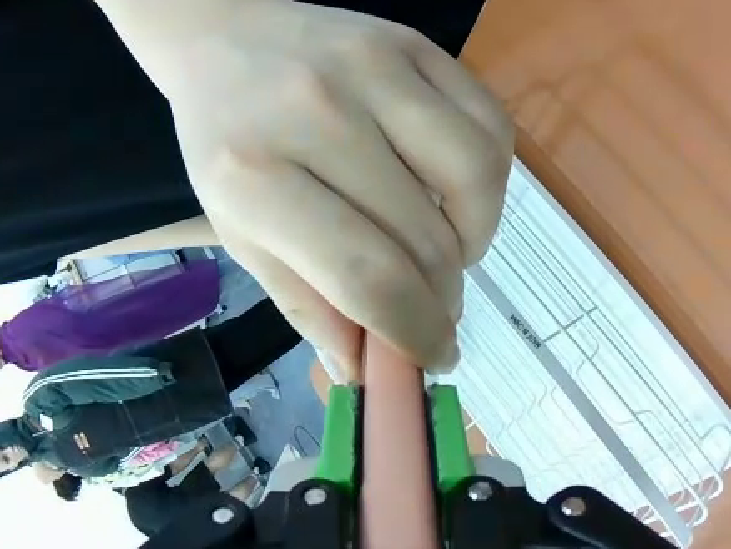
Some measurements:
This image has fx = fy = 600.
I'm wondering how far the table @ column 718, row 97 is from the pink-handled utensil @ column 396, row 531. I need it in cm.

roughly 39.5 cm

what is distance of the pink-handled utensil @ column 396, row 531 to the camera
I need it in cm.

Roughly 10.4 cm.

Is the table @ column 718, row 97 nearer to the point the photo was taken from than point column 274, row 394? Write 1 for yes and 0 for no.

1

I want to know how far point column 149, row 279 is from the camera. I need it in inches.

Point column 149, row 279 sits about 95.9 in away.

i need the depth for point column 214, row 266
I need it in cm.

About 261.7 cm from the camera.

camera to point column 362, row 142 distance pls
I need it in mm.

I'd say 180 mm.

